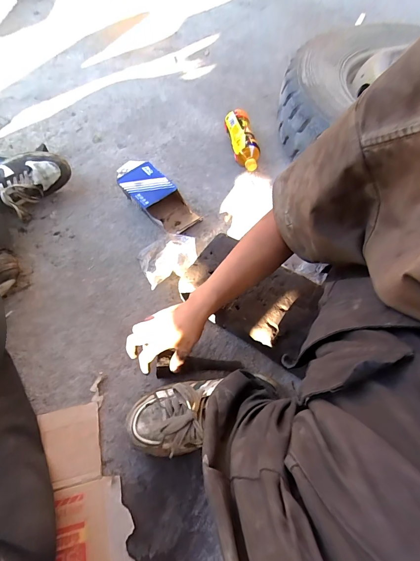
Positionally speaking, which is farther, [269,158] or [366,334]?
[269,158]

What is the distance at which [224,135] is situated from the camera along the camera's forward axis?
0.875m

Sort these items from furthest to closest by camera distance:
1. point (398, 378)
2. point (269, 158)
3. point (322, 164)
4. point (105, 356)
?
point (269, 158)
point (105, 356)
point (322, 164)
point (398, 378)

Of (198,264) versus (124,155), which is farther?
(124,155)

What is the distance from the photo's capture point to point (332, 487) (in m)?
0.157

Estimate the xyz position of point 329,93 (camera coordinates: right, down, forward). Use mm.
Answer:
(274, -427, 701)

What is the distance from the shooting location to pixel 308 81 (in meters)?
0.717

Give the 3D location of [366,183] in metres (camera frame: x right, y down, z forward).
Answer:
(0.151, -0.094, 0.296)

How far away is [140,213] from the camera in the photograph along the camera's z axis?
2.519ft

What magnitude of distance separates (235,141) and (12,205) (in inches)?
21.50

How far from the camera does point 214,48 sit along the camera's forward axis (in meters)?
1.070

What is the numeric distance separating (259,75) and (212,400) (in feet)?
3.486

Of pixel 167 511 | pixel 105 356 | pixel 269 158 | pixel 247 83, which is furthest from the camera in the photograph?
pixel 247 83

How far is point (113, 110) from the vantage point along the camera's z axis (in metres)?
0.944

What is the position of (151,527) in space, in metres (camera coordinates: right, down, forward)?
(-0.090, 0.379, 0.472)

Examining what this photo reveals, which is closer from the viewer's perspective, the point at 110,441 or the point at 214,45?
the point at 110,441

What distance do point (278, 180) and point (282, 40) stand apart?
1.005 meters

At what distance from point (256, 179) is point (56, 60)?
33.91 inches

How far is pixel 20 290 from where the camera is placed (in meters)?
0.661

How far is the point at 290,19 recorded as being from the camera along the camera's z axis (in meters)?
1.143

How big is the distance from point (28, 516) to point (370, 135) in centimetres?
59.9

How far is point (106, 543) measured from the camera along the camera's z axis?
45.5 centimetres

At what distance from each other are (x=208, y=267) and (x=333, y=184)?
0.990ft
